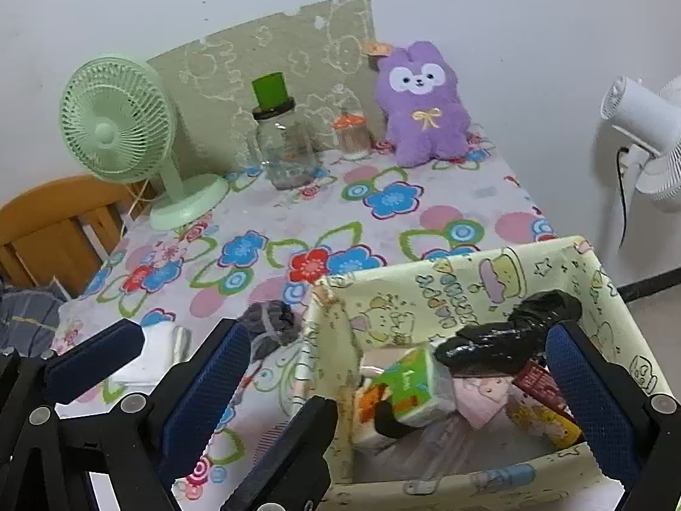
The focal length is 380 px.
I'm wondering whether the purple plush rabbit at <416, 84> is less wide than 8 cm.
nope
Which object has the greater depth, the green desk fan at <115, 106> or the purple plush rabbit at <416, 84>?
purple plush rabbit
